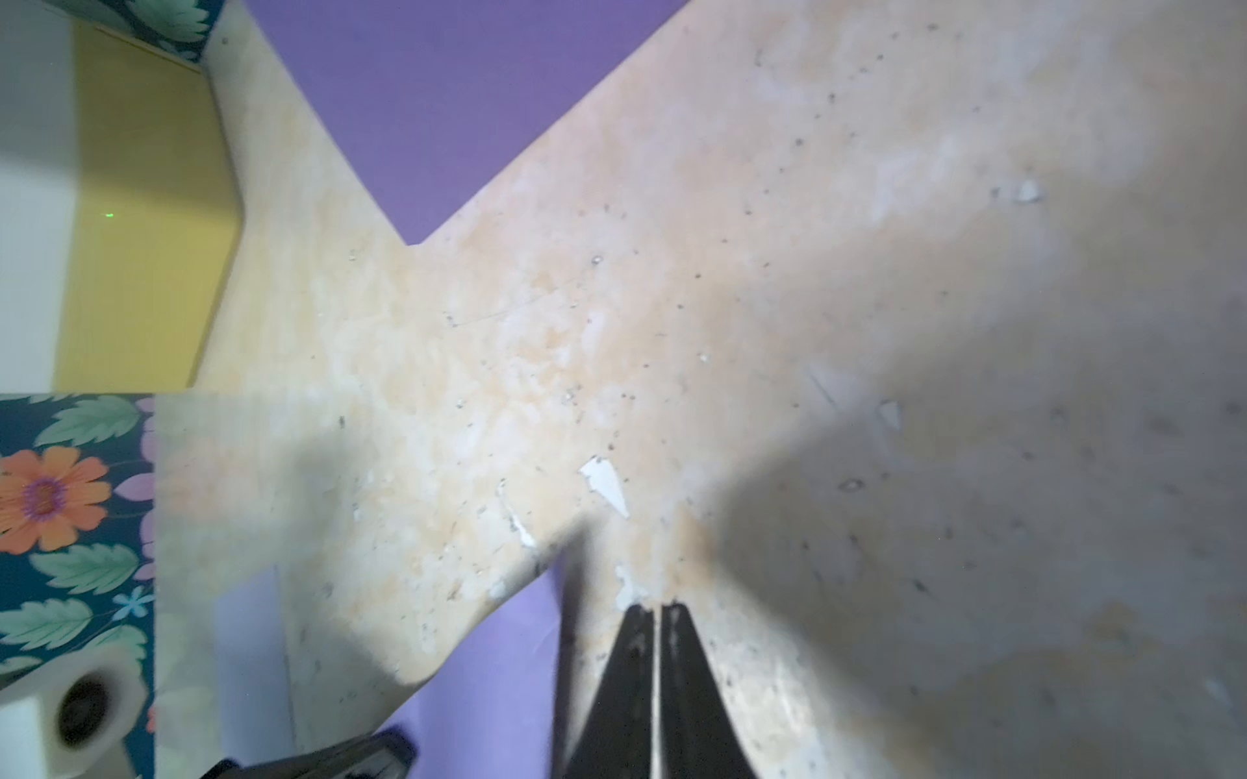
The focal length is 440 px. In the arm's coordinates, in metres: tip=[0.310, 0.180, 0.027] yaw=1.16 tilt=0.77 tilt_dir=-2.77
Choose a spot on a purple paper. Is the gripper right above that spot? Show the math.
Purple paper: at (439, 85)
Where the gripper would land: (695, 592)
Error right in the image ≈ -0.057 m
Error up in the image ≈ 0.127 m
Image right, in the arm's axes = (cos(yaw), sin(yaw)) = (cos(1.16), sin(1.16)) = (0.399, 0.917)
Image up, in the arm's axes = (-sin(yaw), cos(yaw)) = (-0.917, 0.399)
Move = error right · image right + error up · image up = -0.057 · (0.399, 0.917) + 0.127 · (-0.917, 0.399) = (-0.139, -0.002) m
Target = tip + move = (0.310, 0.180) + (-0.139, -0.002) = (0.171, 0.178) m
Length of the move = √((-0.139)² + (-0.002)²) = 0.139 m
Lined up (within 0.02 m)? 0.139 ≥ 0.02, so no
